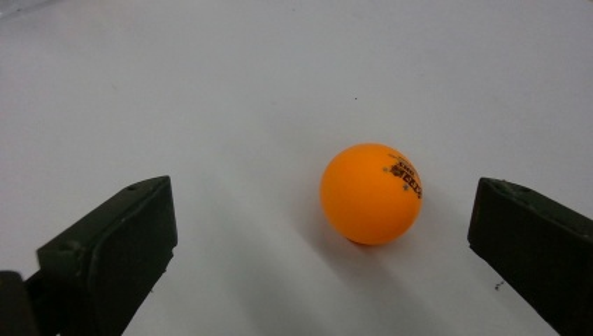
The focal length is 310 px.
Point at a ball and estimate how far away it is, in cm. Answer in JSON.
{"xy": [371, 193], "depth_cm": 10.5}
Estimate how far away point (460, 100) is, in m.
0.172
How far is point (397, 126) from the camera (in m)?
0.161
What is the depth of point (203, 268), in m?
0.124
